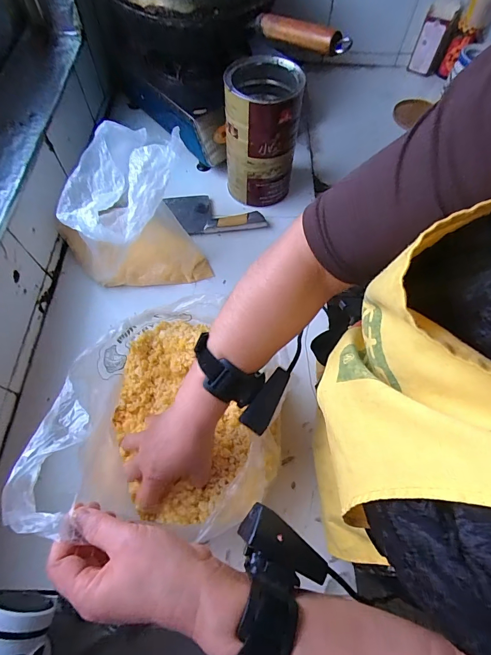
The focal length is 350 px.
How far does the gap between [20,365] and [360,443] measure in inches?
19.64

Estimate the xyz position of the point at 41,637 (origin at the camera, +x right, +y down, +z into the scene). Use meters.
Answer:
(-0.204, 0.309, 0.347)

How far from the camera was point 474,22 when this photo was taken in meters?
0.79

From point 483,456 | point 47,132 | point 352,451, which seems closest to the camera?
point 483,456

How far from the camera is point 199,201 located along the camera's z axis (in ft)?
2.27

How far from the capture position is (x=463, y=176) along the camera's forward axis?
0.618 feet

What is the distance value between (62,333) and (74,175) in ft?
0.84

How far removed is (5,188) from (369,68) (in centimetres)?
93.8

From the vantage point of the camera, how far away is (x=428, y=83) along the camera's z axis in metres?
0.92

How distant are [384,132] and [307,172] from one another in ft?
0.99

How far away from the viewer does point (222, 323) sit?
0.34 metres

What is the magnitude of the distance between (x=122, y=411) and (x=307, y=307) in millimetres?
307

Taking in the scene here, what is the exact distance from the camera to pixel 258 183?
2.121 ft

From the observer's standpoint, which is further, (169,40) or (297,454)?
(169,40)

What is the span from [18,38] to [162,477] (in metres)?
0.77

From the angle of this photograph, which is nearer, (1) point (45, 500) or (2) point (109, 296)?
(1) point (45, 500)

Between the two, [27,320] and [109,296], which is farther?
[109,296]

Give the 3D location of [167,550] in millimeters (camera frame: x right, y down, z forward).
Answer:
(-56, 159, 248)

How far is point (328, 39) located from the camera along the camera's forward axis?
1.700 ft

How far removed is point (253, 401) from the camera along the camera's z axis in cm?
36.1

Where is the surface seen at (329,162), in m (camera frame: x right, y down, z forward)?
(0.189, -0.373, 0.788)

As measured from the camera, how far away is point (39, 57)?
0.63 m

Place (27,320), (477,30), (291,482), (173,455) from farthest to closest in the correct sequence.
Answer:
(477,30) > (27,320) > (291,482) > (173,455)
